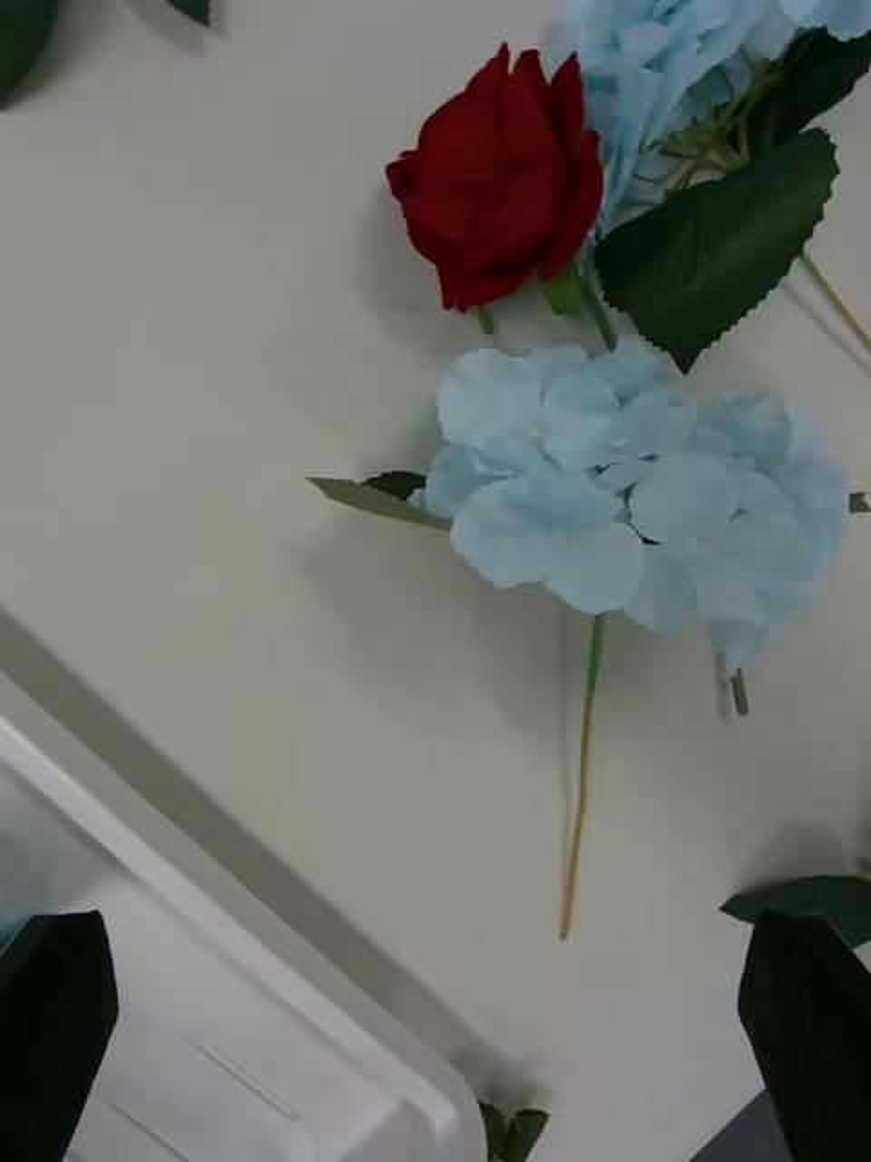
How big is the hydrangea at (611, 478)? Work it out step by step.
Actual size ~ 15.6 cm
Edge pixels: (438, 414), (830, 561)
Size in pixels = sqrt((830 - 438)**2 + (561 - 414)**2) = 419 px
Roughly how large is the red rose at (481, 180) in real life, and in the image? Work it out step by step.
Actual size ~ 7.5 cm
Edge pixels: (403, 210), (596, 136)
Size in pixels = sqrt((596 - 403)**2 + (210 - 136)**2) = 207 px
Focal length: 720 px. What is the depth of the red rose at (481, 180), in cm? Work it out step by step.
Distance from the camera = focal length * actual size / size in pixels = 720 * 7.5 / 207 = 26.1 cm
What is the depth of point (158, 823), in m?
0.297
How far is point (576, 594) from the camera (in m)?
0.235
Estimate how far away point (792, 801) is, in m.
0.377
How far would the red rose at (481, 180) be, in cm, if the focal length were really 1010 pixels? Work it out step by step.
Distance from the camera = focal length * actual size / size in pixels = 1010 * 7.5 / 207 = 36.6 cm
